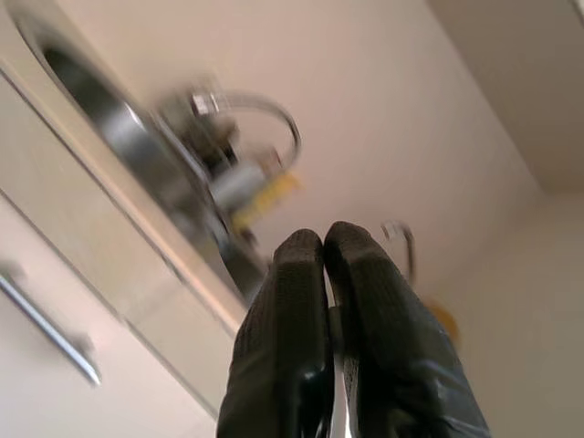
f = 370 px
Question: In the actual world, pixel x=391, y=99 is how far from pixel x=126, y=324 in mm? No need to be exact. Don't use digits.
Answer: seven hundred eighty-six millimetres

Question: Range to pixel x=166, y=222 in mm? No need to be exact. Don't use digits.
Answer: three hundred sixty-nine millimetres

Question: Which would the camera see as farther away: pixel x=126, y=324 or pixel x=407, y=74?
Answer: pixel x=407, y=74

